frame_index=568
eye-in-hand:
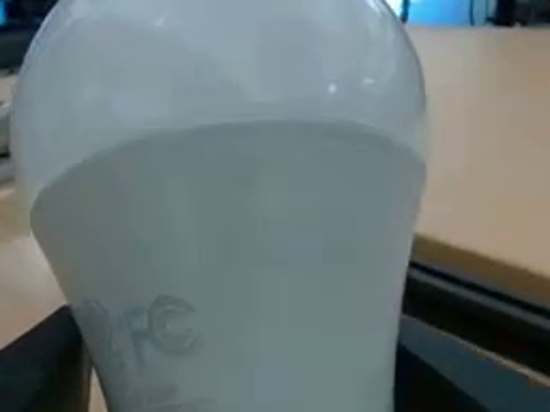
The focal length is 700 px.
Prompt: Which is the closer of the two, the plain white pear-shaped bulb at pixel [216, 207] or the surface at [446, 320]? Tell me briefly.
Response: That would be the plain white pear-shaped bulb at pixel [216, 207].

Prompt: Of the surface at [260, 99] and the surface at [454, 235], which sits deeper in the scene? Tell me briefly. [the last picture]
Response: The surface at [454, 235] is the farther one.

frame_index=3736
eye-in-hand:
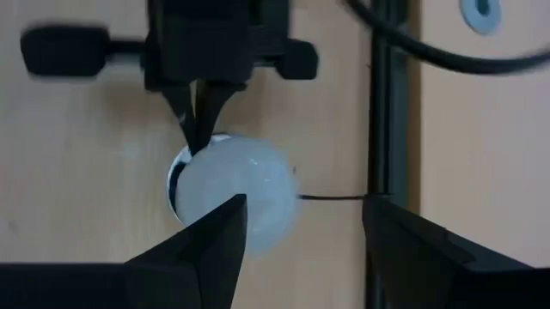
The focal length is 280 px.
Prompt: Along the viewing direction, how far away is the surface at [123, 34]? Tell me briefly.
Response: Approximately 240 mm.

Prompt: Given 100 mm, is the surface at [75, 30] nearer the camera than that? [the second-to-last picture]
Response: yes

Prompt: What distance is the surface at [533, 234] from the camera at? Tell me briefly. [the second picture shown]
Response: It's about 370 mm away.

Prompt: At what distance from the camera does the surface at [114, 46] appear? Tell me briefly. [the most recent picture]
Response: Around 166 mm.

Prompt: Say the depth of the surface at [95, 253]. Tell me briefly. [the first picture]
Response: It's about 80 mm away.

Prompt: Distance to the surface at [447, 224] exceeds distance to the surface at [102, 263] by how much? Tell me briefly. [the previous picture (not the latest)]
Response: 316 mm behind.

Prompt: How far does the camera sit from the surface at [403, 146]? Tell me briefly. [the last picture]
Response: Roughly 321 mm.

